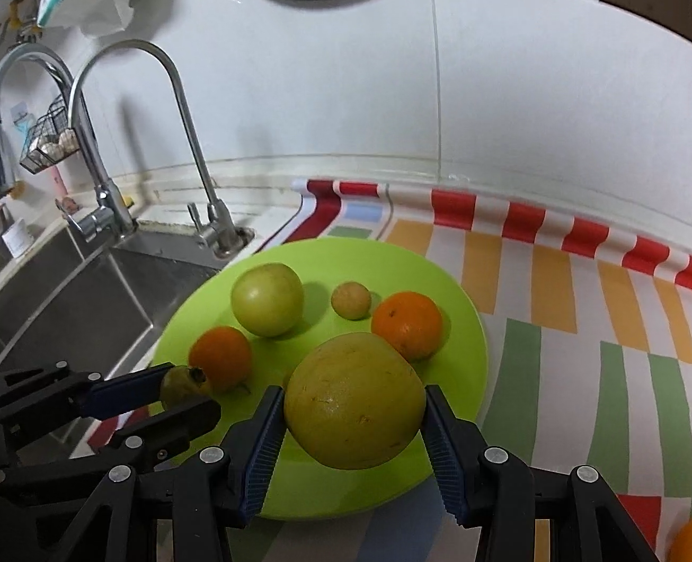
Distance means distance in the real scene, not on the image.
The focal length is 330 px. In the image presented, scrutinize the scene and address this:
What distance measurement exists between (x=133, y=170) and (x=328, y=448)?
2.110 feet

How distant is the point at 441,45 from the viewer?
223mm

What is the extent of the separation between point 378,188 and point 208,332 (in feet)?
0.707

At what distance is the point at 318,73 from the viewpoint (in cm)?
28.5

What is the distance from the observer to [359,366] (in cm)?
9.9

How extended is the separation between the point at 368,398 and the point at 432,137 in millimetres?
272

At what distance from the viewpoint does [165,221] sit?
452 millimetres

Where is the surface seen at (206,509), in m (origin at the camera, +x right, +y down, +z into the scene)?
(-0.030, 0.048, 0.052)

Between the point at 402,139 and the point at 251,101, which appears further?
the point at 251,101

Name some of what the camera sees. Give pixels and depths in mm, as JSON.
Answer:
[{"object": "large yellow-green fruit", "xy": [355, 401], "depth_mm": 93}, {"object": "striped cloth", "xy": [613, 342], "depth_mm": 181}]

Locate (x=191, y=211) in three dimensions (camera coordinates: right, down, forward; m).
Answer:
(-0.158, -0.074, 0.304)

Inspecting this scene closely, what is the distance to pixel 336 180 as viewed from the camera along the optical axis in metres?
0.340

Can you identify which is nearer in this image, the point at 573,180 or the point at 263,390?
the point at 263,390

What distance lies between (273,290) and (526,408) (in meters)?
0.171

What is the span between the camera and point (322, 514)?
11.7cm

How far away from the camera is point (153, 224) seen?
45.8 cm

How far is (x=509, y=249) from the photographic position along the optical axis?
0.277 m

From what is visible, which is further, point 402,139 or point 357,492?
point 402,139
